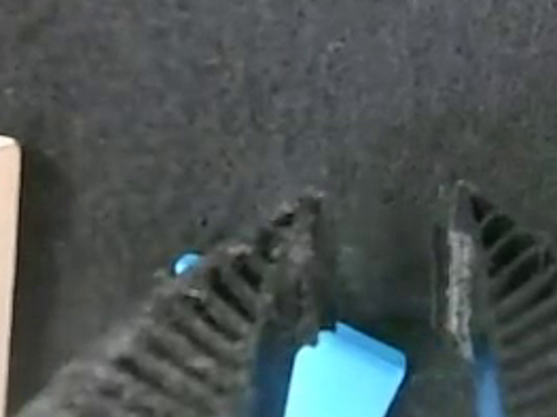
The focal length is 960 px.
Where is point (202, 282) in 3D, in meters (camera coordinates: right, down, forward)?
(-0.008, 0.008, 0.110)

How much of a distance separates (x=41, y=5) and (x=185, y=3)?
0.020 meters

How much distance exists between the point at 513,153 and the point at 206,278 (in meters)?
0.049

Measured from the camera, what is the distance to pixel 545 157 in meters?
0.133

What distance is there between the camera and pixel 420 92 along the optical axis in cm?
13.4

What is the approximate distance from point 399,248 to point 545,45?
0.036 meters

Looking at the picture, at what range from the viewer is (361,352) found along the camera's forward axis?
0.434 ft

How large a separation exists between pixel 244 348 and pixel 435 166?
0.154 feet

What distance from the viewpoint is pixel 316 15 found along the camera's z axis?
0.134 metres

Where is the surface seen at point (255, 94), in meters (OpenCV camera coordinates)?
(-0.003, -0.016, 0.137)

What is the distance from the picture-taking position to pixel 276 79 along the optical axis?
0.447ft

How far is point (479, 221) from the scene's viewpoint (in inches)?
4.65

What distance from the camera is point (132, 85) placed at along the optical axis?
139mm

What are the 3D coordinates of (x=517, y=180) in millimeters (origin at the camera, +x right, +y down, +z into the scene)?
(34, -4, 134)

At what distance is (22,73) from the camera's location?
141 mm

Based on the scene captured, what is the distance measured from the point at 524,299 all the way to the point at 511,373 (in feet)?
0.039

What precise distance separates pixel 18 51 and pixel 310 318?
5.8 centimetres

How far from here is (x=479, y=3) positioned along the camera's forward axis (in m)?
0.130
